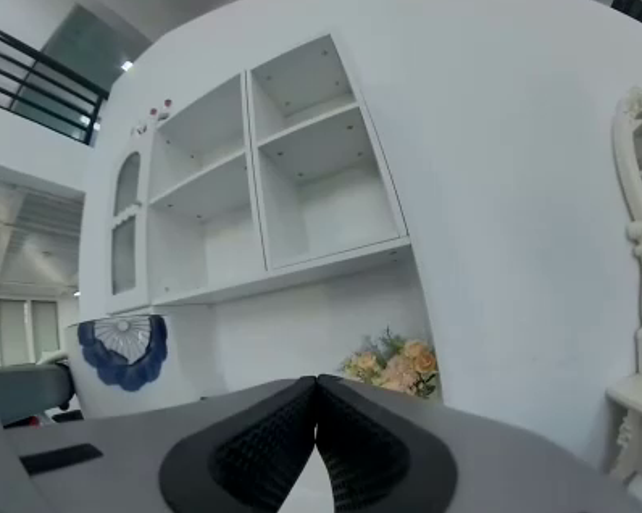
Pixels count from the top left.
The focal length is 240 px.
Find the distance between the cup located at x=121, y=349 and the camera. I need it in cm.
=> 11.2 centimeters.
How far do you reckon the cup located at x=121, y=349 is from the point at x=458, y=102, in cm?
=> 92.2 centimeters.
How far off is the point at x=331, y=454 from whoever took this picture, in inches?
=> 3.7 inches.
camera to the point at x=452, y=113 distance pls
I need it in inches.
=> 24.8 inches.
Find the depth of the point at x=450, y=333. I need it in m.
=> 0.572 meters.
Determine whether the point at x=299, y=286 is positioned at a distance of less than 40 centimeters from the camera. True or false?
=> False.
